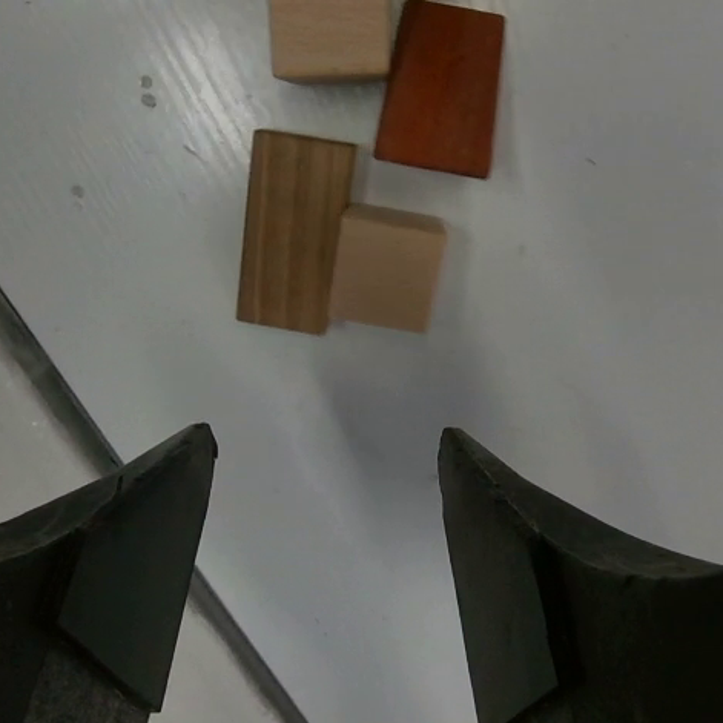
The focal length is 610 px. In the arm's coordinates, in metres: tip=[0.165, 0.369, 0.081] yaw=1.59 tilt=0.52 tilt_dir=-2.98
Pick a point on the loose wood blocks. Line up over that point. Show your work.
Loose wood blocks: at (297, 231)
Where the gripper would land: (347, 350)
Error right in the image ≈ -0.014 m
Error up in the image ≈ 0.043 m
Image right, in the arm's axes = (cos(yaw), sin(yaw)) = (cos(1.59), sin(1.59)) = (-0.019, 1.000)
Image up, in the arm's axes = (-sin(yaw), cos(yaw)) = (-1.000, -0.019)
Move = error right · image right + error up · image up = -0.014 · (-0.019, 1.000) + 0.043 · (-1.000, -0.019) = (-0.043, -0.015) m
New position = tip + move = (0.165, 0.369) + (-0.043, -0.015) = (0.122, 0.354) m
Length of the move = √((-0.043)² + (-0.015)²) = 0.046 m
Lined up already (within 0.02 m)? 0.046 ≥ 0.02, so no
